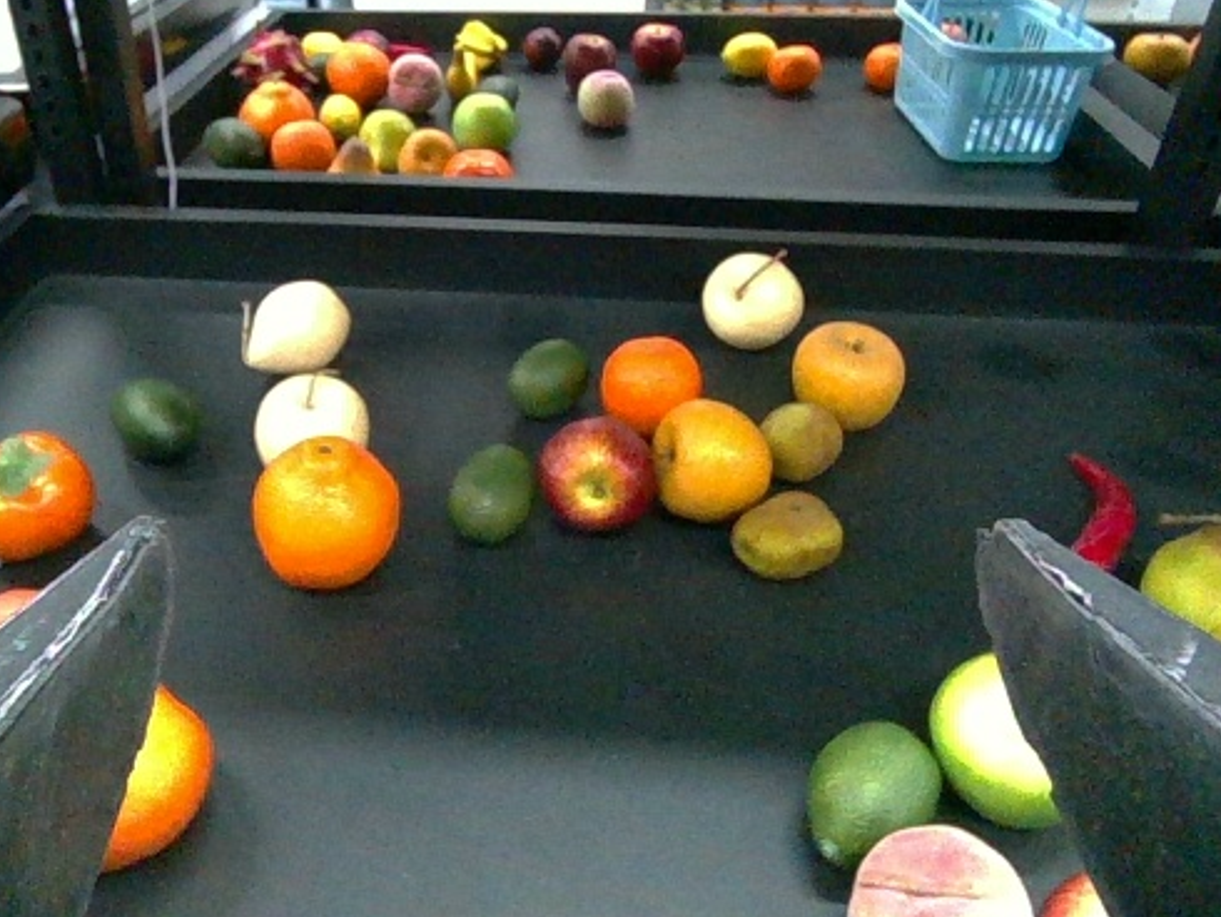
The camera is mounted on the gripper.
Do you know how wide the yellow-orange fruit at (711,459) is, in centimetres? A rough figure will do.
around 8 centimetres

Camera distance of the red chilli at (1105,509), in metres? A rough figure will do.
around 0.71 metres

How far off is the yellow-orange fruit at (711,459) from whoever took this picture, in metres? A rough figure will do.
around 0.70 metres

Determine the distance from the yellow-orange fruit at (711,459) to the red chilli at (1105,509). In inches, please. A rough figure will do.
around 11 inches

